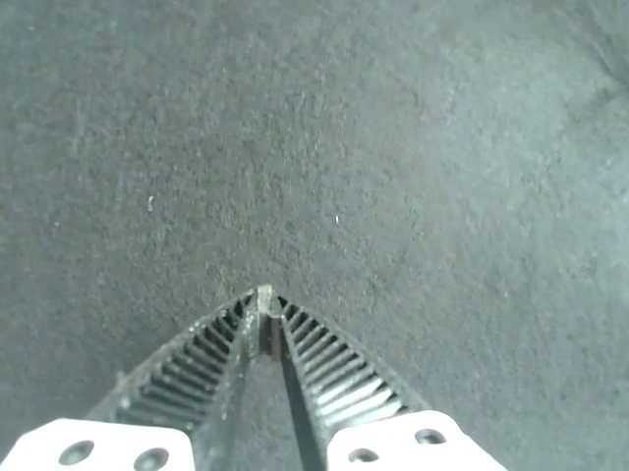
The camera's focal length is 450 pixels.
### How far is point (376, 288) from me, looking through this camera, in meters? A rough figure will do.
0.15 meters

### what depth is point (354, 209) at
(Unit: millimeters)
151 millimeters

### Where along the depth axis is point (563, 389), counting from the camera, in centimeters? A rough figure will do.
14 centimeters

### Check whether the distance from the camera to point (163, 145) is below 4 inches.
no

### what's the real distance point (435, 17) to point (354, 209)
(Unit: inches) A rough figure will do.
3 inches

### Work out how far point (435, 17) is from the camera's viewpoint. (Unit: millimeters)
164 millimeters

